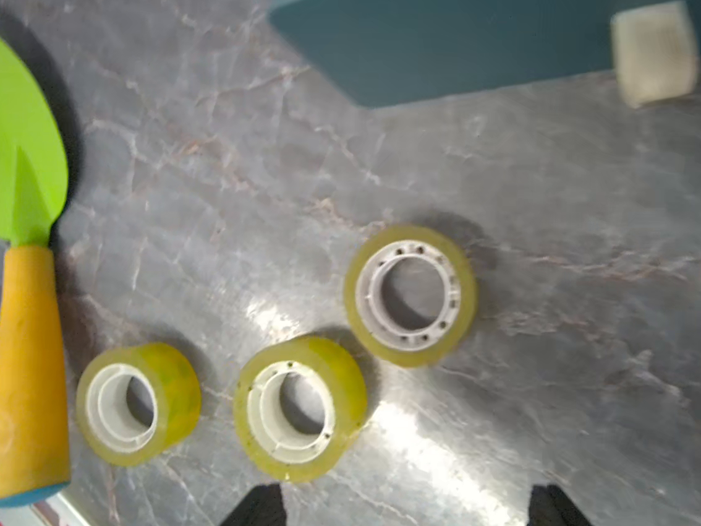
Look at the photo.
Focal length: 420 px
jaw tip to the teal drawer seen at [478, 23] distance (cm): 12
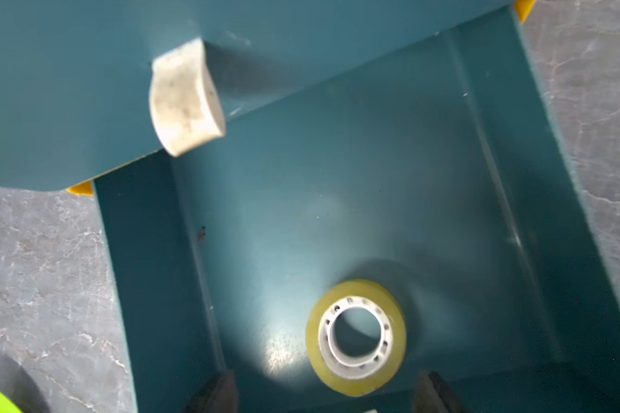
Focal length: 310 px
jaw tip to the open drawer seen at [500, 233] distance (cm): 11
